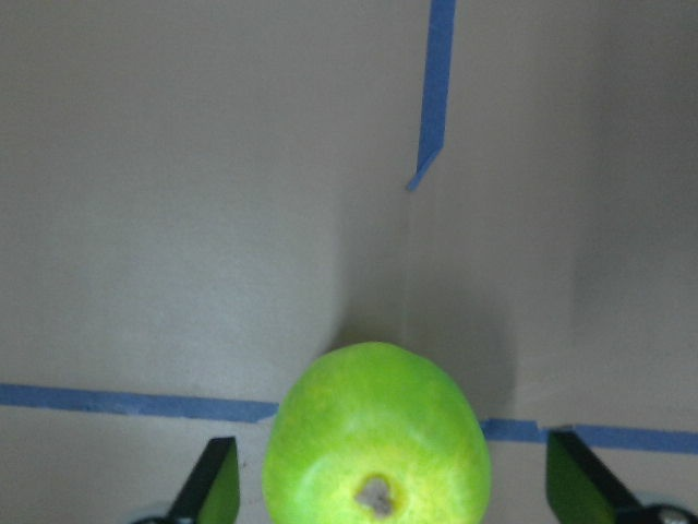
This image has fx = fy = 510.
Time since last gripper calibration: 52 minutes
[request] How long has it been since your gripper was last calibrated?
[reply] It has been 52 minutes since my gripper was last calibrated.
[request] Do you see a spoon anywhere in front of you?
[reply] No, there is no spoon in view.
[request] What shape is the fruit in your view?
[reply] The fruit is round.
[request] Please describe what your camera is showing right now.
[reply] A green fruit that looks like an apple or a mango sits on a plain grey surface marked with strips of blue tape. It is near the bottom of the view, with the dark tips of your gripper on either side of it.
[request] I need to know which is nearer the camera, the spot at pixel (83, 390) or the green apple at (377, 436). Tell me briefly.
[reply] The green apple at (377, 436) is closest.
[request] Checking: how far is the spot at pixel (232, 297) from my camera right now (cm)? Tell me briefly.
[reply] About 21.5 centimetres.
